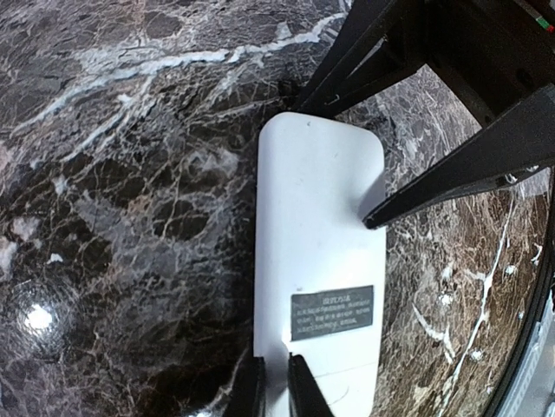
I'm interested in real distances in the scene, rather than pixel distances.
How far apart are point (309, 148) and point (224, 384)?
0.312 feet

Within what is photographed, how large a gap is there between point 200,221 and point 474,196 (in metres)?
0.20

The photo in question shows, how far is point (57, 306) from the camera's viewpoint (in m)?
0.08

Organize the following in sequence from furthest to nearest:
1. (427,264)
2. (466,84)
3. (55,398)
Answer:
(427,264) > (466,84) > (55,398)

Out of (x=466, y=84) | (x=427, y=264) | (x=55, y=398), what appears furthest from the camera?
(x=427, y=264)

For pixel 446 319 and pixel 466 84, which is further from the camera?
pixel 446 319

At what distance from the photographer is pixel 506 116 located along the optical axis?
0.06m

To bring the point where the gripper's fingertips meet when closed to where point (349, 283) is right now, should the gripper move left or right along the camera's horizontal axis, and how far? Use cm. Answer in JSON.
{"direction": "right", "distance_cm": 2.7}

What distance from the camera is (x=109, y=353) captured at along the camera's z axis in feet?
0.28

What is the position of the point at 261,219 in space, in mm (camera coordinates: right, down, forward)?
(-3, 3, 102)

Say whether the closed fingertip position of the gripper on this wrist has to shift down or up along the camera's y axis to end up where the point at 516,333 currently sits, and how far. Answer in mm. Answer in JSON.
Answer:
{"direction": "down", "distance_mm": 72}

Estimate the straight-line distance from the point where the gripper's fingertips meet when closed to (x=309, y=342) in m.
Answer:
0.01

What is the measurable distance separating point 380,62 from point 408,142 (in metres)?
0.05

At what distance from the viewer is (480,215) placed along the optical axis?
7.36 inches

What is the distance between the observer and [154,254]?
0.320 ft

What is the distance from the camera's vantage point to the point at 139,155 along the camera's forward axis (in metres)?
0.10

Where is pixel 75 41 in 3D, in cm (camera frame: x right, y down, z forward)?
(-7.9, -6.8, 9.0)

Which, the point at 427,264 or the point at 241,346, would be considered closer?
the point at 241,346

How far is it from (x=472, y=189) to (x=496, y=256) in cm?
14.9

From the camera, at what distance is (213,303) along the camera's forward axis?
0.342 ft

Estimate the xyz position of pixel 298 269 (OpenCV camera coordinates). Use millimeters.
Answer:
(10, 20, 99)

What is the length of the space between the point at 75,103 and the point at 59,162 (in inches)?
0.90

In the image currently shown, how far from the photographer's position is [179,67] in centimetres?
10.7

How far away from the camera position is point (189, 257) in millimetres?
103

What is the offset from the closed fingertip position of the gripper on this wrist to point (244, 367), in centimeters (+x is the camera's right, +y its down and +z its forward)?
(-1.3, 0.8, 1.3)

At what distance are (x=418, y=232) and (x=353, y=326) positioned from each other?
76 mm

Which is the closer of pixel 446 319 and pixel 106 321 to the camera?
pixel 106 321
